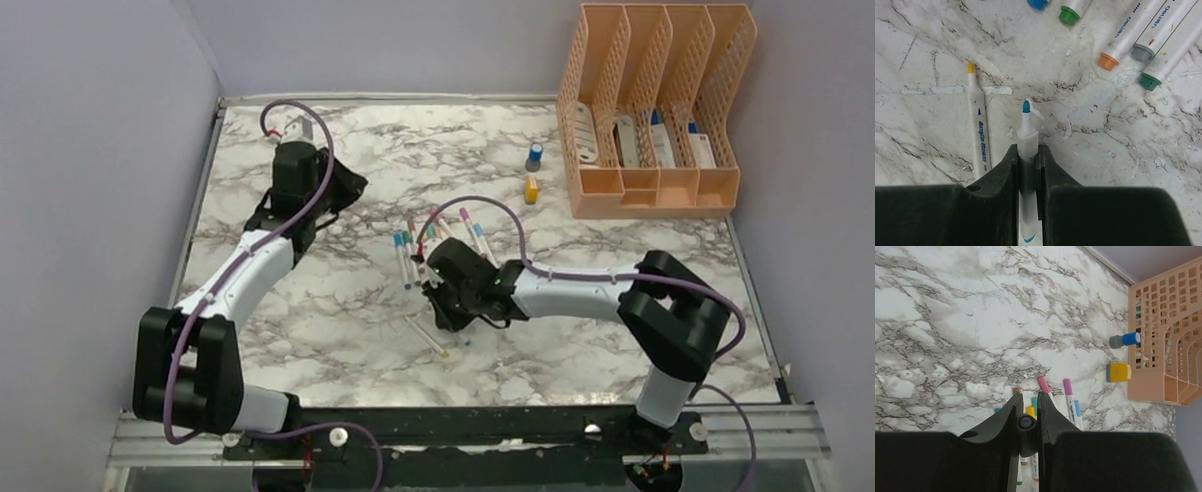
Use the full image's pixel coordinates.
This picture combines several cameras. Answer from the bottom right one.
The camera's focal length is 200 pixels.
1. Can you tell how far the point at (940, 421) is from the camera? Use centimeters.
25 cm, roughly.
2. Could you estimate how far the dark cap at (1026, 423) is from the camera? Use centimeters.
Approximately 11 cm.
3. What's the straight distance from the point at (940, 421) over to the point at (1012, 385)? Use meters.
Roughly 0.11 m.
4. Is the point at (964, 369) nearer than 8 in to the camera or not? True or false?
False.
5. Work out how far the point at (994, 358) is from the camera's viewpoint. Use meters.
Roughly 0.30 m from the viewpoint.
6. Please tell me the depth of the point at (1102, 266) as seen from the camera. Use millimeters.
About 497 mm.
